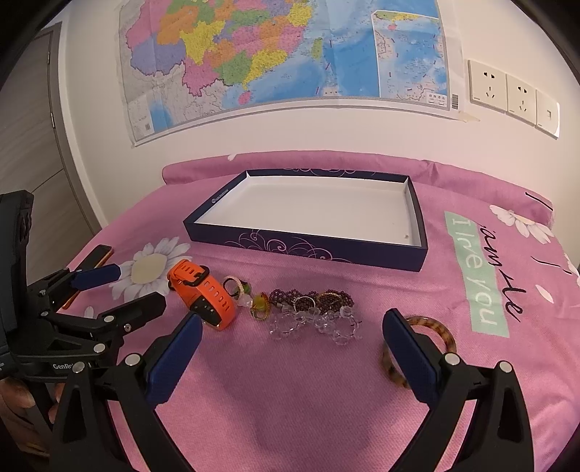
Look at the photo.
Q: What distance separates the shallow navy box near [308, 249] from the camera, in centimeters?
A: 22.8 cm
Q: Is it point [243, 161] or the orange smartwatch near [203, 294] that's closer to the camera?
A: the orange smartwatch near [203, 294]
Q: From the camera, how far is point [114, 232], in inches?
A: 14.3 in
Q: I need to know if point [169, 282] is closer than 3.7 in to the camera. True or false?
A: false
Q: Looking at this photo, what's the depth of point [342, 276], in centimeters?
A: 21.1 cm
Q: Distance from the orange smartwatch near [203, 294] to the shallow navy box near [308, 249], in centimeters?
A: 11.8 cm
